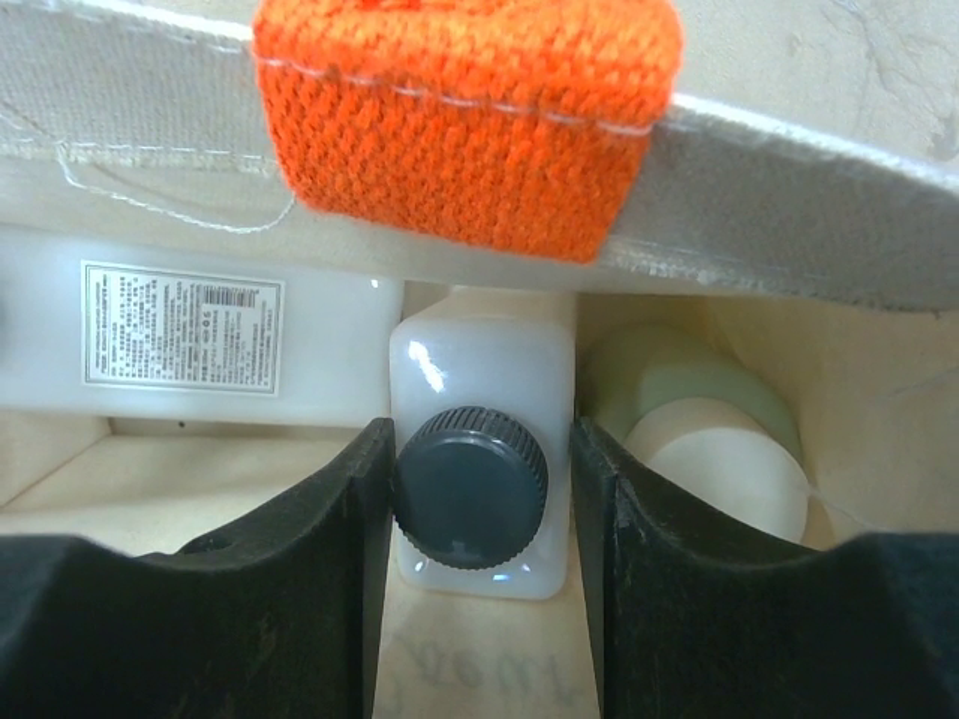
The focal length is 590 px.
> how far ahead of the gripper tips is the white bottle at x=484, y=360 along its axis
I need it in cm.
0.8 cm
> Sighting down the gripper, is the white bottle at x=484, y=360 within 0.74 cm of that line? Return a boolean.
false
